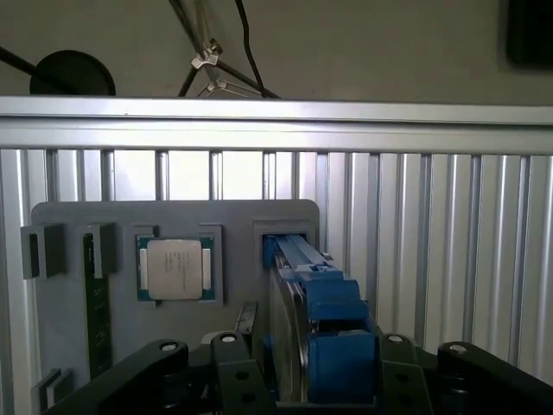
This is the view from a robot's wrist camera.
Q1. If the blue bracket shifted slightly left in the frame, would the horizontal distance between the blue bracket and the small square silver chip at pixel (174, 258) shrink?
Options: no | yes
A1. yes

Q2. Measuring how far the small square silver chip at pixel (174, 258) is from the blue bracket, with the tape's end hooked on the blue bracket, which way does the tape run across the photo: left or right?
Options: right | left
A2. left

Q3. Cropping slivers off the image's upper edge, which object is lost sooner, the blue bracket or the small square silver chip at pixel (174, 258)?
Options: the blue bracket | the small square silver chip
A3. the small square silver chip

Q4. Measuring distance in pixels from the image's bottom edge, which of the blue bracket or the small square silver chip at pixel (174, 258) is closer?
Options: the blue bracket | the small square silver chip
A4. the blue bracket

Q5. If a point cloud filter discards everything beyond a cutoff distance, which of the small square silver chip at pixel (174, 258) or the blue bracket could survive while the other is cut?
Options: the blue bracket | the small square silver chip
A5. the blue bracket

